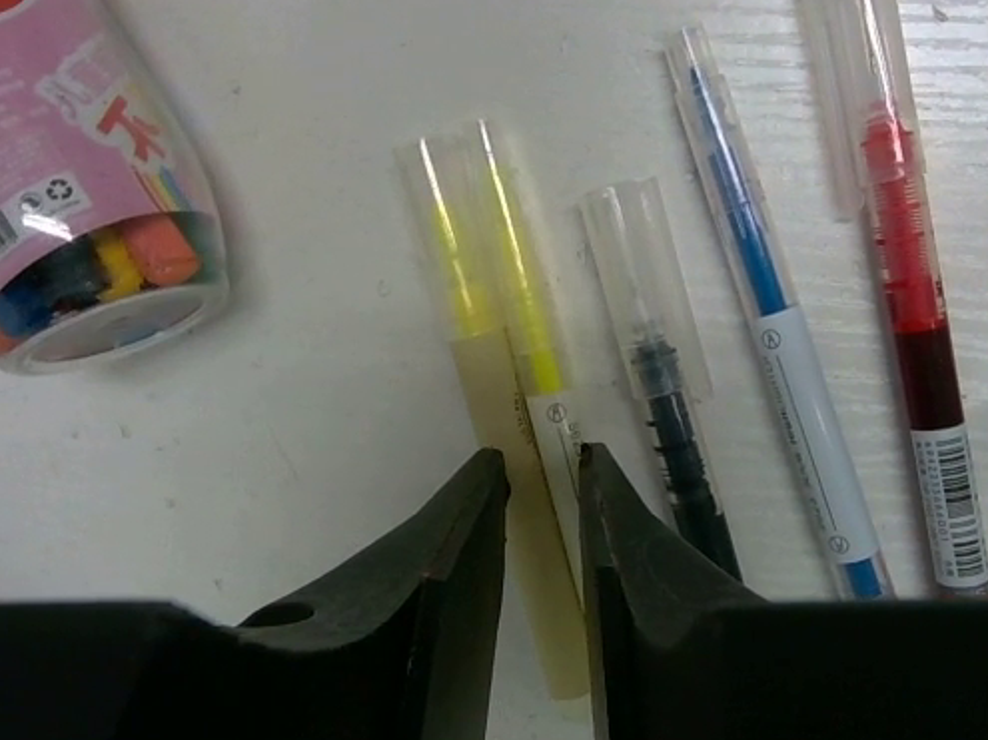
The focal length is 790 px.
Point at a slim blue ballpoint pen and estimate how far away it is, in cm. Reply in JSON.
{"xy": [729, 176], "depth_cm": 14.3}
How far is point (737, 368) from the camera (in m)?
0.15
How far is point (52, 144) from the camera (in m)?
0.12
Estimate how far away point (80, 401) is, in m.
0.18
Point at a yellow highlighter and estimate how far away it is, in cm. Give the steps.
Pixel: (436, 166)
Edges: (429, 138), (567, 699)
Apparent size = √((567 - 429)² + (699 - 138)²) = 578 px
Physical size ≈ 11.8 cm
Distance = focal length · physical size / apparent size = 790 · 11.8 / 578 = 16.1 cm
